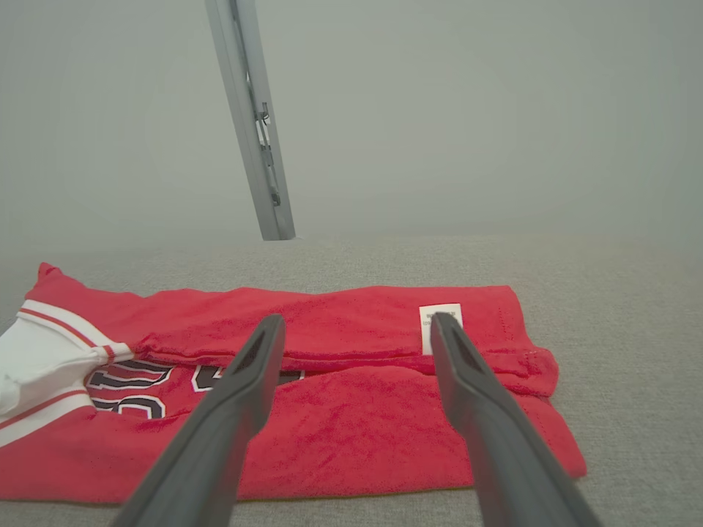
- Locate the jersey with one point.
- (337,416)
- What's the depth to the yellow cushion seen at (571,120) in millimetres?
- yellow cushion not visible
